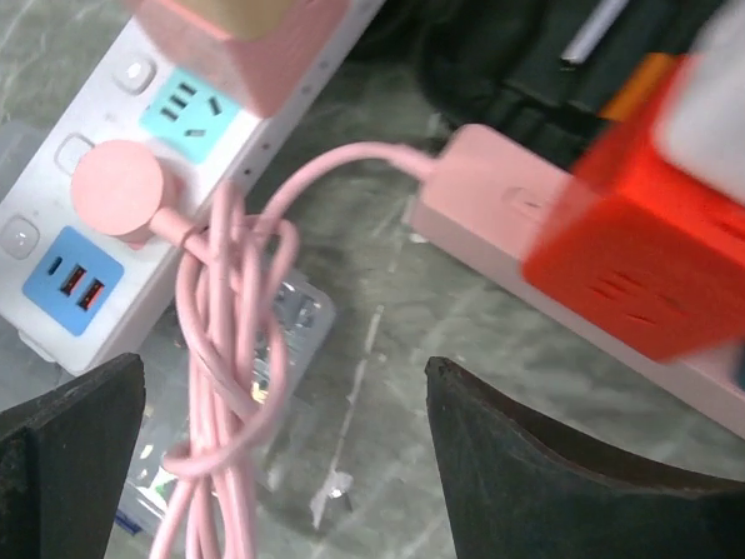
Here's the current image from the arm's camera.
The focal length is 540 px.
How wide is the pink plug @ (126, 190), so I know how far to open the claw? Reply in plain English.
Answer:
From the image, the width of the pink plug @ (126, 190) is estimated at 0.034 m.
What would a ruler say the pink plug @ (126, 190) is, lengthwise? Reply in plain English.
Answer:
The longest side of the pink plug @ (126, 190) is approximately 0.050 m.
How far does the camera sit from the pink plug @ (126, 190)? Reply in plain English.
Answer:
In this image, the depth of the pink plug @ (126, 190) is roughly 0.201 m.
